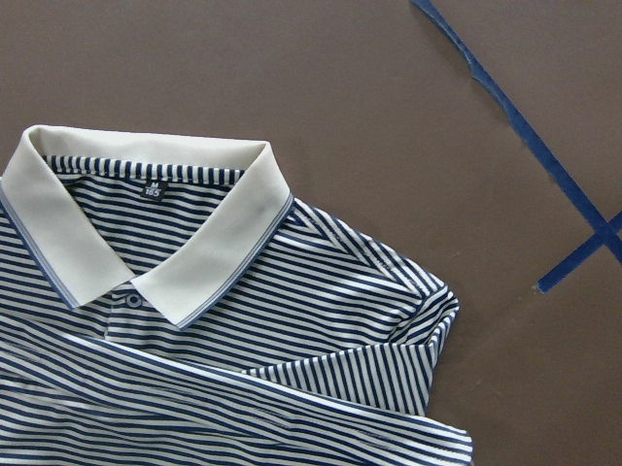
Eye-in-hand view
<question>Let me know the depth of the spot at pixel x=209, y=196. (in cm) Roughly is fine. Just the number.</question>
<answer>29</answer>
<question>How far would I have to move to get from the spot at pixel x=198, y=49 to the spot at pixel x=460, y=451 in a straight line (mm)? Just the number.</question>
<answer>308</answer>
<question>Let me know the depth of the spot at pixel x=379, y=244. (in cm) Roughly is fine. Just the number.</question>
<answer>30</answer>
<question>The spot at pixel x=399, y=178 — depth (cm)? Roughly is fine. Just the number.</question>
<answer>30</answer>
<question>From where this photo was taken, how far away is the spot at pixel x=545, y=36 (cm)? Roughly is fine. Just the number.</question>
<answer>30</answer>
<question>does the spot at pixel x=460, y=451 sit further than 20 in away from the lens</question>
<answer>no</answer>
